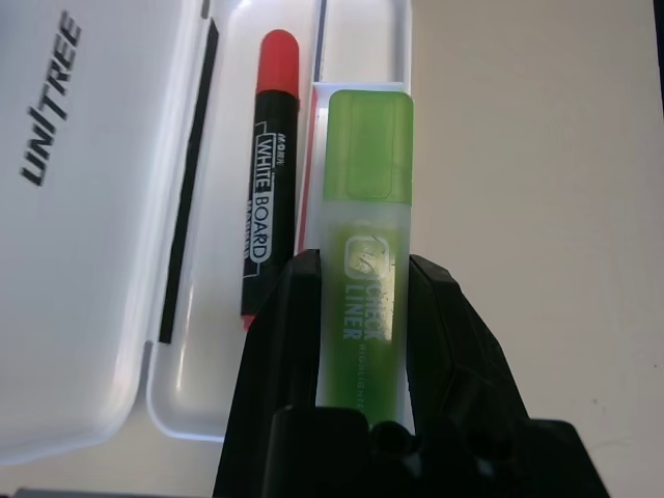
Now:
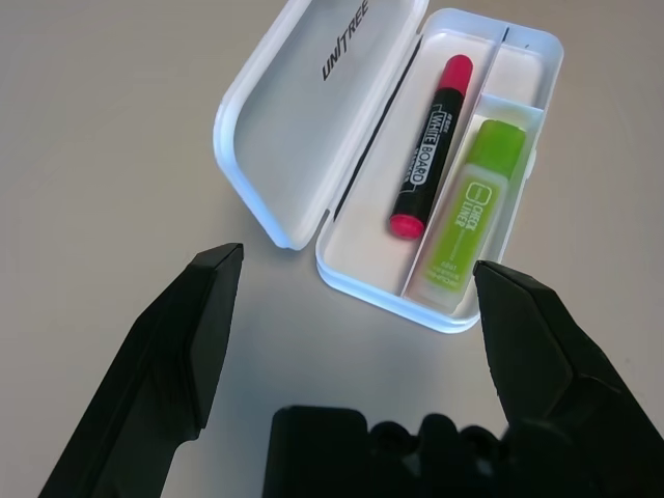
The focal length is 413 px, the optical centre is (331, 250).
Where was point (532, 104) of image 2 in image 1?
[392, 75]
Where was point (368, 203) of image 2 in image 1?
[212, 300]
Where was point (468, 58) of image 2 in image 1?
[287, 32]
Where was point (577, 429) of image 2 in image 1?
on the gripper
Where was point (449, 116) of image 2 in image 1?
[281, 137]
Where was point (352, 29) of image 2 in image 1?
[59, 78]
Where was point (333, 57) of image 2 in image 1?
[39, 142]
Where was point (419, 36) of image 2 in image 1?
[208, 21]
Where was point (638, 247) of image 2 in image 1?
[578, 248]
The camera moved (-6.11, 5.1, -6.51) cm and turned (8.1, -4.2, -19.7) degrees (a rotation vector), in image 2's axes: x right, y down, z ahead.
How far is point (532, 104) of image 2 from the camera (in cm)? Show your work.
Same point in image 1: (392, 75)
Lens distortion: small
Corrected for the turn = (392, 75) rotated by (-8.1, 4.2, 19.7) degrees = (464, 171)
Shift in x = 464 - 532 = -68 px
Pixels from centre = 464 - 331 = 133 px
Depth = (focal length * move right - pixels from centre * move ahead) / shift = (413 * (-6.11) - 133 * (-6.51)) / (-68) = (-2523.43 - (-865.83)) / (-68) = -1657.6 / (-68) = 24.4 cm
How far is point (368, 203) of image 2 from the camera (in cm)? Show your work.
Same point in image 1: (212, 300)
Lens distortion: small
Corrected for the turn = (212, 300) rotated by (-8.1, 4.2, 19.7) degrees = (222, 319)
Shift in x = 222 - 368 = -146 px
Pixels from centre = 222 - 331 = -109 px
Depth = (focal length * move right - pixels from centre * move ahead) / shift = (413 * (-6.11) - (-109) * (-6.51)) / (-146) = (-2523.43 - 709.59) / (-146) = -3233.02 / (-146) = 22.1 cm
